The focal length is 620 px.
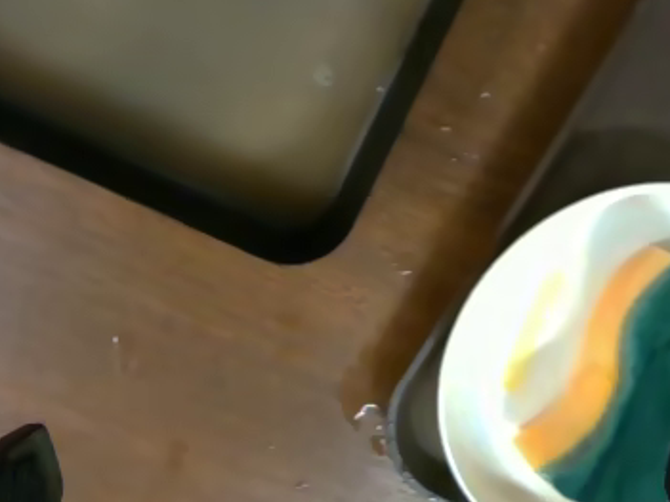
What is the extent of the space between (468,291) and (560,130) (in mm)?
82

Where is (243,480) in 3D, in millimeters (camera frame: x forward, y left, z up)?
(302, 43, -110)

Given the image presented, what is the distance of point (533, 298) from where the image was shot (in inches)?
11.08

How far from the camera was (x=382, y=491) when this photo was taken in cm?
30.6

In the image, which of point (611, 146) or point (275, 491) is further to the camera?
point (275, 491)

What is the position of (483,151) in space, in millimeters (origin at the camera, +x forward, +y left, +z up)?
(269, -66, 44)

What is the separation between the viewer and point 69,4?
24.5 centimetres

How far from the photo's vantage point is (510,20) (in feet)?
0.84

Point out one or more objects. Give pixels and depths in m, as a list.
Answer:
- sponge [644, 390]: 0.258 m

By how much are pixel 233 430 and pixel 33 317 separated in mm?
102

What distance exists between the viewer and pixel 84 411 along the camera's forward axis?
0.29 m

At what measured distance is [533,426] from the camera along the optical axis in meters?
0.29

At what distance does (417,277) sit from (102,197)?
5.54 inches

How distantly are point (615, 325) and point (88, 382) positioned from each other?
23.5 centimetres

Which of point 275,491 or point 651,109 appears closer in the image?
point 651,109

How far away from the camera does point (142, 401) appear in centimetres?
29.0

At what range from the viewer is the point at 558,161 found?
10.65 inches
